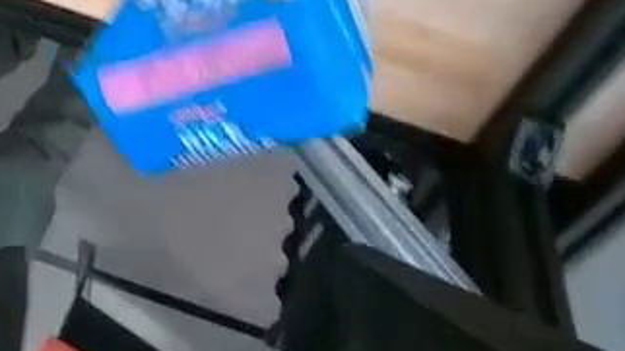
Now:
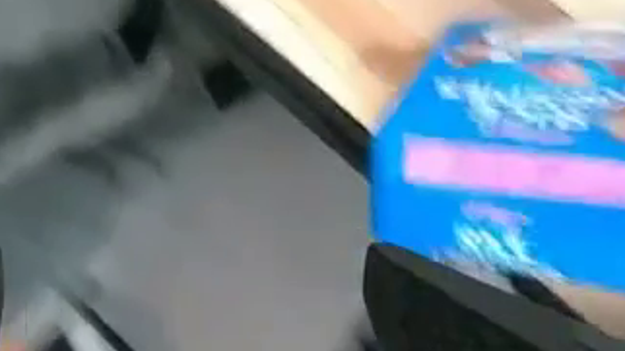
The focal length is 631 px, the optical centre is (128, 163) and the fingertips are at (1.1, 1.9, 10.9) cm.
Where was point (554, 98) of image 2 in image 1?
out of view
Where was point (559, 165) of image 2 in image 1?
[220, 50]
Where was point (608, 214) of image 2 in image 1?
[276, 77]
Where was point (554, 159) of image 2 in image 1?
[215, 46]
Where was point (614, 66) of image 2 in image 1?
out of view
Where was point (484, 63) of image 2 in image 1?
out of view
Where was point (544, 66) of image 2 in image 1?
out of view
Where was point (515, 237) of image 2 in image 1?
[227, 124]
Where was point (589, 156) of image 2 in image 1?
[246, 27]
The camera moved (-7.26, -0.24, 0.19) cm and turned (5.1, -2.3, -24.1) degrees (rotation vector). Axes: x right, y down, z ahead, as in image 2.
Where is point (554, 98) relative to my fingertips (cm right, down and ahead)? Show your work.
Match in image 1: out of view, so can't triangulate
Depth by eye: about 18.5 cm
Right of the camera = (x - centre x) * depth / focal length = (554 - 128) * 18.5 / 631 = 12.5 cm
Down from the camera = (y - centre y) * depth / focal length = (98 - 163) * 18.5 / 631 = -1.9 cm
From the fingertips = (right, down, depth) - fingertips = (12.5, -1.9, 18.5) - (1.1, 1.9, 10.9) = (11.4, -3.8, 7.6) cm
Between the fingers? no
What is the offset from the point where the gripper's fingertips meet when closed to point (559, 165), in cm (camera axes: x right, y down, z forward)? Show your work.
Match in image 1: (220, 50)
Lens distortion: small
Corrected for the turn = (220, 50) rotated by (-5.1, 2.3, 24.1) degrees = (271, 157)
Disparity in x = 271 - 559 = -288 px
Pixels from centre = 271 - 128 = 143 px
Depth = (focal length * move right - pixels from centre * move ahead) / disparity = (631 * (-7.26) - 143 * 0.19) / (-288) = (-4581.06 - 27.17) / (-288) = -4608.23 / (-288) = 16.0 cm
Right of the camera: about 11.1 cm
Down from the camera: about 0.1 cm
From the fingertips = (right, down, depth) - fingertips = (11.1, 0.1, 16.0) - (1.1, 1.9, 10.9) = (10.0, -1.8, 5.1) cm
Between the fingers? no
